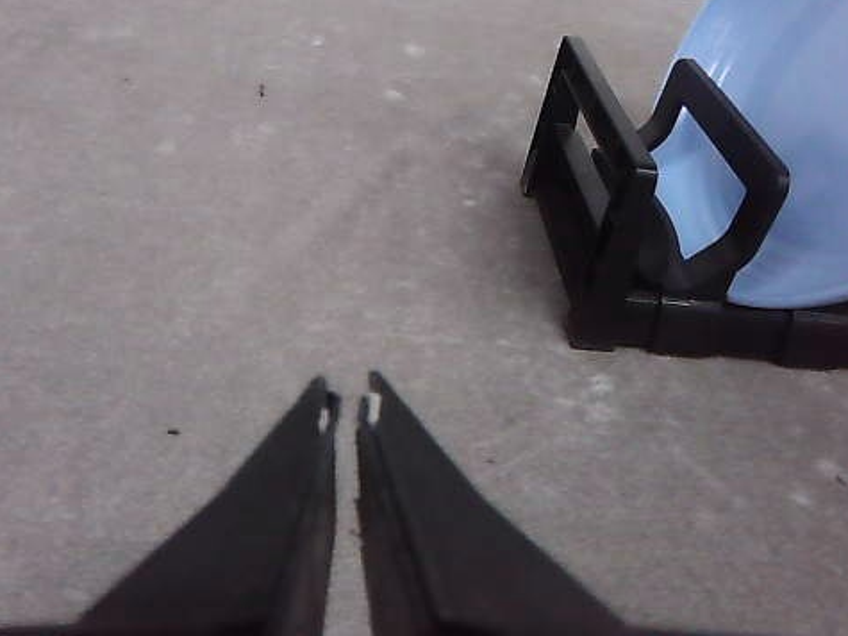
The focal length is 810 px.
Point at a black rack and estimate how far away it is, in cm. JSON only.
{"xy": [648, 297], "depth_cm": 30.9}
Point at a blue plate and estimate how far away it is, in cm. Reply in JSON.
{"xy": [795, 33], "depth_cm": 36.5}
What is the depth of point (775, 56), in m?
0.371
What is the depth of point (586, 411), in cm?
28.4
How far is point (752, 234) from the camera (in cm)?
29.3
